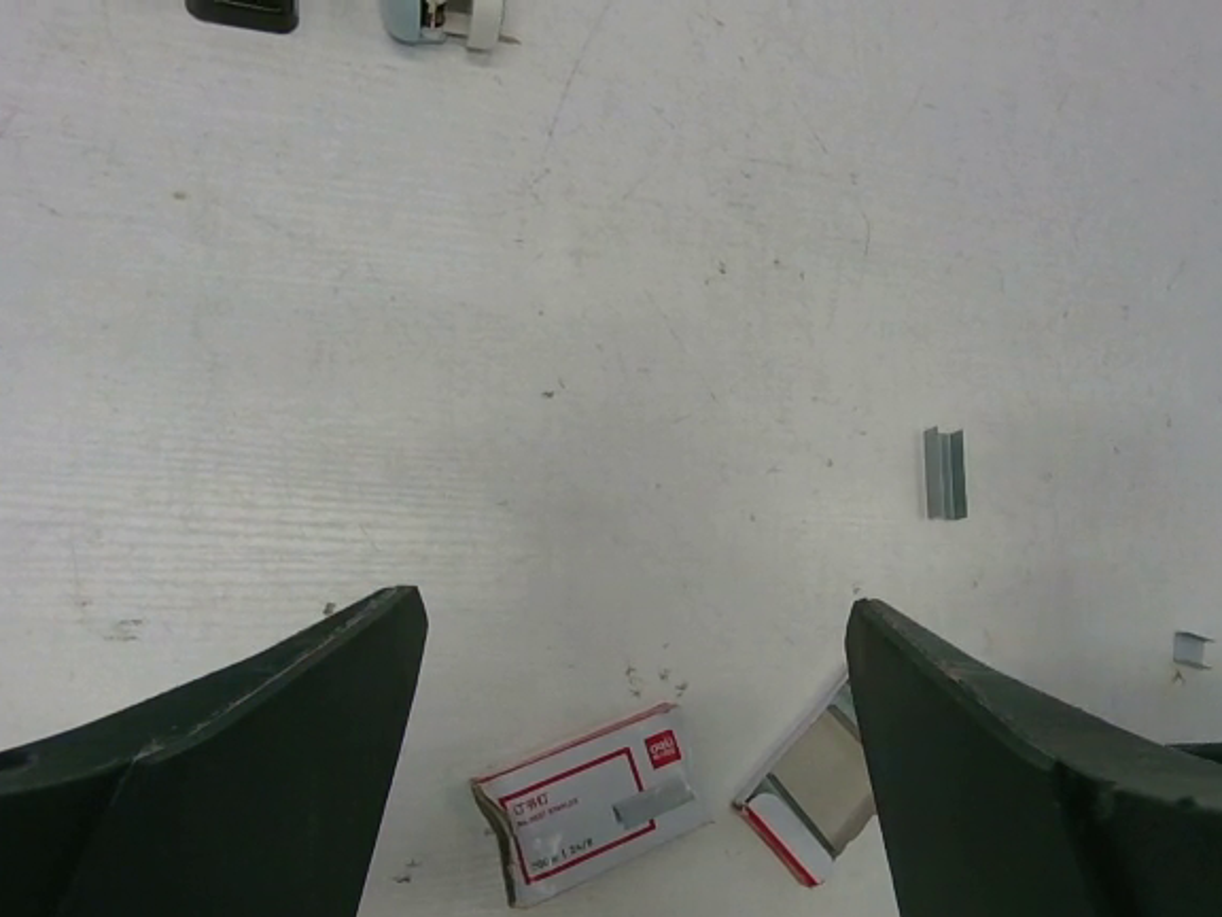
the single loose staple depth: 36.2 cm.
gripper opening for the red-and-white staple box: 4.0 cm.
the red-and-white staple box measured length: 6.1 cm.
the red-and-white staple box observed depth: 25.0 cm.
